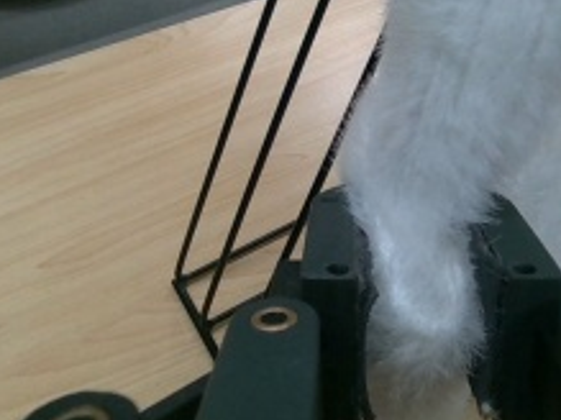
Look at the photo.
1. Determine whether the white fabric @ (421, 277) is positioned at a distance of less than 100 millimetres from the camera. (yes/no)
Yes
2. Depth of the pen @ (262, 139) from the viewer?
This image doesn't seem to have a pen in it.
